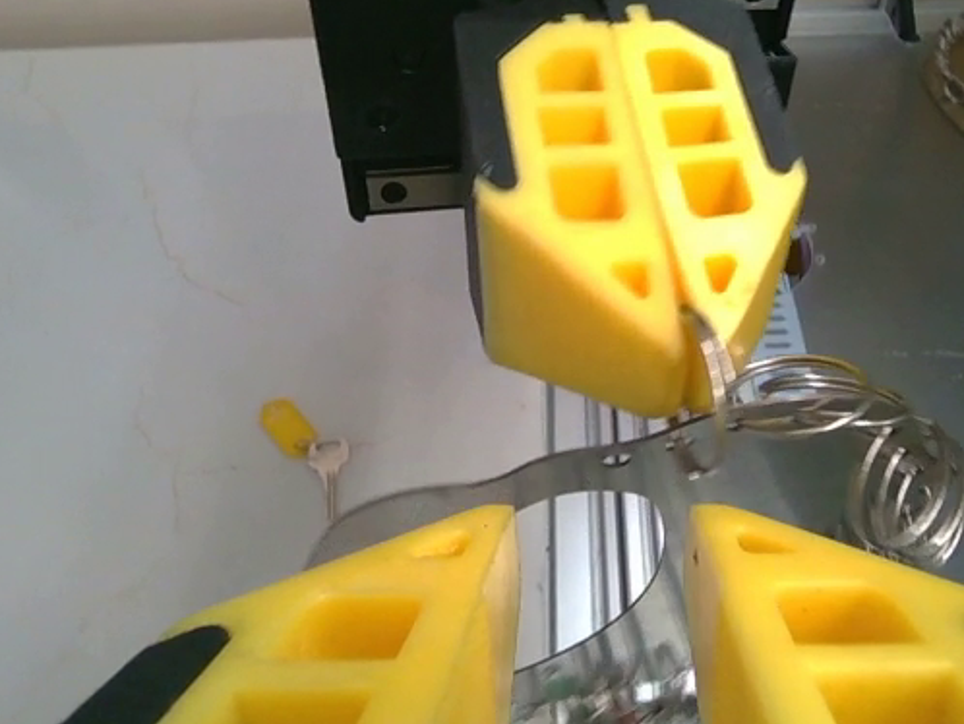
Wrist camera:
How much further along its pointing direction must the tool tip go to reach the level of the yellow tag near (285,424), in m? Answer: 0.319
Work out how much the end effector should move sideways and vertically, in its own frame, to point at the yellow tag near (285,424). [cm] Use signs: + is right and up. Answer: [-19.7, -23.1]
